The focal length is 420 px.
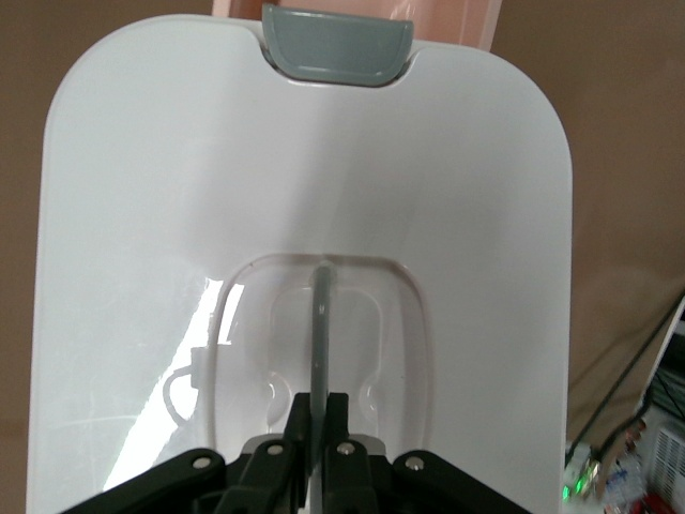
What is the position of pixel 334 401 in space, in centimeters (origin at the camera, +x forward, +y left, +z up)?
(15.2, 0.4, -5.1)

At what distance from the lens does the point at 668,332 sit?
60.0 centimetres

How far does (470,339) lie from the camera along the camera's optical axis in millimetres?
198

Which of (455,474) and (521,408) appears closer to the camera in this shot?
(455,474)

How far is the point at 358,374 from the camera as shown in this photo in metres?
0.196

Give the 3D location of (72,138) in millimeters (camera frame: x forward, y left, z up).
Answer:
(160, 106, 48)

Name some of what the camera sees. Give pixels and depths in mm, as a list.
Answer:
- lid (162,214): 177 mm

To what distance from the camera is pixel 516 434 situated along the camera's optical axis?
20.0 centimetres

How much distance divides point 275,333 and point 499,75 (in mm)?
158

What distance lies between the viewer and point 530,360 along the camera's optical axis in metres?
0.200

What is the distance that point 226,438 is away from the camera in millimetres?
188

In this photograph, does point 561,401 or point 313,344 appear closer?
point 313,344

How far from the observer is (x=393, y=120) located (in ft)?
0.618

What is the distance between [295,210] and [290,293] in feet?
0.125

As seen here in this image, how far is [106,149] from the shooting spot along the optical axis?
16.5cm

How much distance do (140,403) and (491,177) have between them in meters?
0.188

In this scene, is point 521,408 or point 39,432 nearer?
point 39,432

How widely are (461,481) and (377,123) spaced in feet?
0.477
